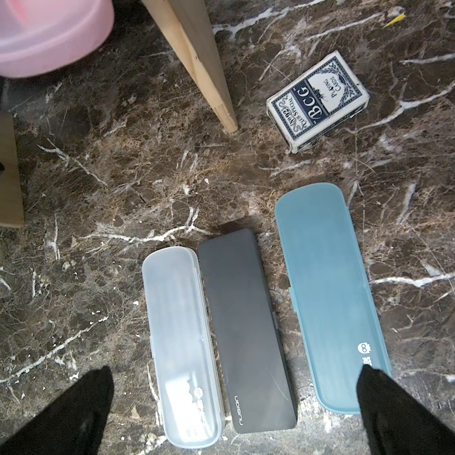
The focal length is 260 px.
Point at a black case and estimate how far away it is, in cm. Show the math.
Position in the image: (245, 331)
Endpoints: (216, 342), (277, 326)
Span in the image = sqrt((277 - 216)**2 + (342 - 326)**2) = 63 px
Real span ~ 7.2 cm
Distance = focal length * real span / span in the image = 260 * 7.2 / 63 = 29.7 cm
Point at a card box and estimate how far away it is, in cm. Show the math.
Position in the image: (317, 101)
Endpoints: (300, 76), (332, 126)
Span in the image = sqrt((332 - 300)**2 + (126 - 76)**2) = 59 px
Real span ~ 6.8 cm
Distance = focal length * real span / span in the image = 260 * 6.8 / 59 = 30.0 cm
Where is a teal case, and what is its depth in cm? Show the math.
Position in the image: (328, 295)
Endpoints: (293, 310), (370, 289)
Span in the image = sqrt((370 - 293)**2 + (310 - 289)**2) = 80 px
Real span ~ 7.9 cm
Distance = focal length * real span / span in the image = 260 * 7.9 / 80 = 25.7 cm
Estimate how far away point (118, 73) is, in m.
0.395
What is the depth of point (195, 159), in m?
0.342
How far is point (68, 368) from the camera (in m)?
0.373
